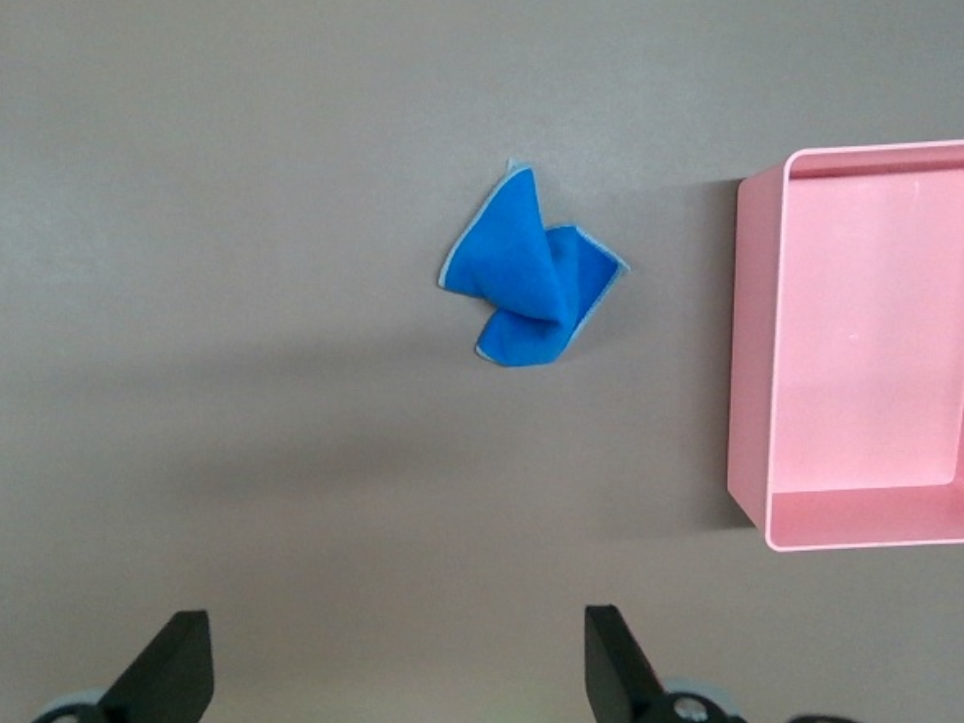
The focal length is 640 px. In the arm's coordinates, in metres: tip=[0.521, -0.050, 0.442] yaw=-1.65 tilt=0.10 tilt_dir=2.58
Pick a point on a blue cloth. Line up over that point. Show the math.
Blue cloth: pixel (546, 280)
Where the gripper would land: (447, 354)
Error right in the image ≈ 0.082 m
Error up in the image ≈ 0.072 m
Image right, in the arm's axes = (cos(yaw), sin(yaw)) = (cos(-1.65), sin(-1.65)) = (-0.079, -0.997)
Image up, in the arm's axes = (-sin(yaw), cos(yaw)) = (0.997, -0.079)
Move = error right × image right + error up × image up = 0.082 × (-0.079, -0.997) + 0.072 × (0.997, -0.079) = (0.065, -0.087) m
Goal = tip + move = (0.521, -0.050) + (0.065, -0.087) = (0.586, -0.137) m
Distance to move = √(0.065² + (-0.087)²) = 0.109 m
Lined up before the move (within 0.02 m)? 0.109 ≥ 0.02, so no
